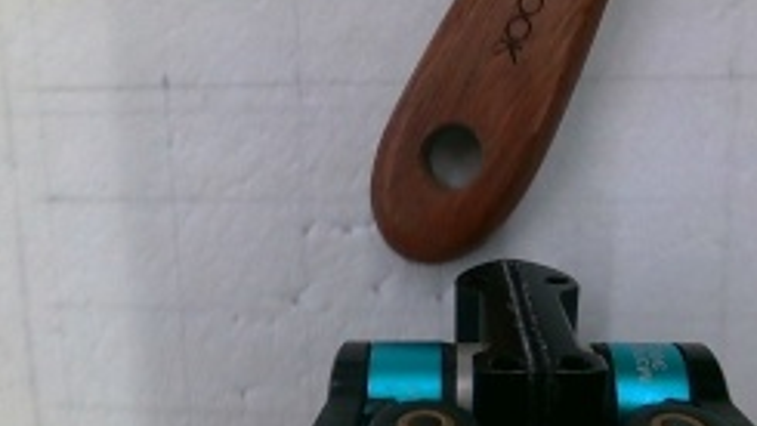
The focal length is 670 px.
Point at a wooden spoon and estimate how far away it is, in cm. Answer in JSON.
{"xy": [483, 103], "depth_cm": 9.8}
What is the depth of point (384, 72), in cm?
11.2
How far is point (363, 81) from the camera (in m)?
0.112
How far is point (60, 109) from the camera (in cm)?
11.8
